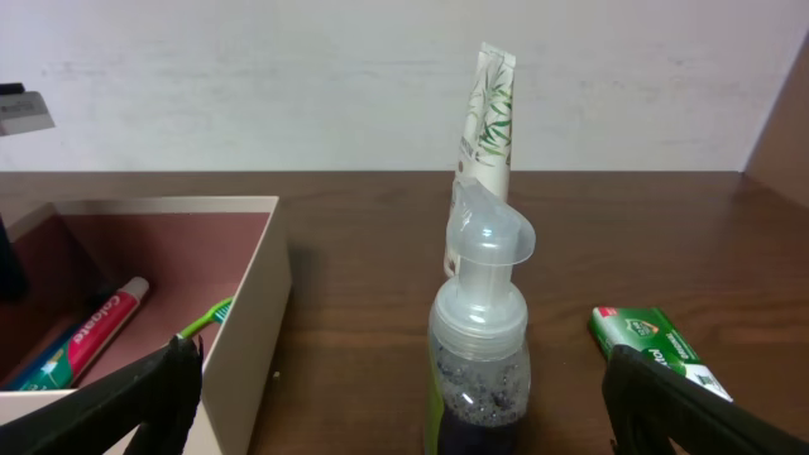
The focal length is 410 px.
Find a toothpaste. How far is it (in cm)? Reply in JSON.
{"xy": [66, 365], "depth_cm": 28.2}
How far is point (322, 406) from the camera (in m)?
0.277
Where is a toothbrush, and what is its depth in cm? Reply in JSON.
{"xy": [197, 327], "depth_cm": 33.0}
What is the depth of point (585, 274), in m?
0.404
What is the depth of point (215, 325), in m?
0.337
